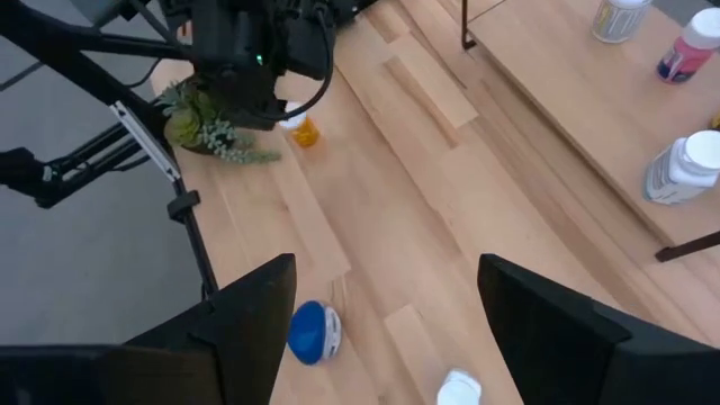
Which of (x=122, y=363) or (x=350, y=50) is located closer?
(x=122, y=363)

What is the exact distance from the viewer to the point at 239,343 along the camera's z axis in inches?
2.63

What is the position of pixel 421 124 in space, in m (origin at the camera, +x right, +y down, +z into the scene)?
(0.099, -0.123, 0.563)

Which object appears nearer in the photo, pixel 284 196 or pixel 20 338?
pixel 284 196

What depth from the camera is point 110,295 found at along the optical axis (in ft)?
5.260

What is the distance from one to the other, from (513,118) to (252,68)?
1.268 ft

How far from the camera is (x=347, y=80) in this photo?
628 mm

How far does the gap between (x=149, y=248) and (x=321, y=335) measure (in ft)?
4.972

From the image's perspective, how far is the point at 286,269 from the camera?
95mm

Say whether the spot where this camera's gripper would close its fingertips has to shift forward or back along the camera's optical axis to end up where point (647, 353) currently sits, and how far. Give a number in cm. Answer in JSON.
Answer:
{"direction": "back", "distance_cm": 5.5}

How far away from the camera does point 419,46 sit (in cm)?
61.4

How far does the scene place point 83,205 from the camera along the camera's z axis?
1827 millimetres

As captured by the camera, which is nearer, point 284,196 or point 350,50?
point 284,196

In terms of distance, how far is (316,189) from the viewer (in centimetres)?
57.1

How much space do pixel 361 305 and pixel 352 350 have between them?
0.058m

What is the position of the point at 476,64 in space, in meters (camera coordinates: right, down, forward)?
(0.188, -0.219, 0.573)

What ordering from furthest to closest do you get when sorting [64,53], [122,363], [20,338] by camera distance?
1. [20,338]
2. [64,53]
3. [122,363]

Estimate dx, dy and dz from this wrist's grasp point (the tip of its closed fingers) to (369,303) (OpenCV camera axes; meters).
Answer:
(0.007, 0.114, 0.382)

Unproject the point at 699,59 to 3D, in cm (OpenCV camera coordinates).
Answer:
(37.6, -15.9, 39.9)

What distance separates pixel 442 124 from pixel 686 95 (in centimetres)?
29.1

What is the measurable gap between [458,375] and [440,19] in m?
0.550

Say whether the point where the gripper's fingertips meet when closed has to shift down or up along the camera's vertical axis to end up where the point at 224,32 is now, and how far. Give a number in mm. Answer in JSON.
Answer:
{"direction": "up", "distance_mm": 155}

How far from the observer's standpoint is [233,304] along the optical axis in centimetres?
7.3

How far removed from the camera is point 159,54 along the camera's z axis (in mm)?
563

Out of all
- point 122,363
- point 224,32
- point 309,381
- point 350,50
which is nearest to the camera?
point 122,363

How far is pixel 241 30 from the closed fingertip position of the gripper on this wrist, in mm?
268

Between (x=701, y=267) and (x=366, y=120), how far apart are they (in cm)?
46.3
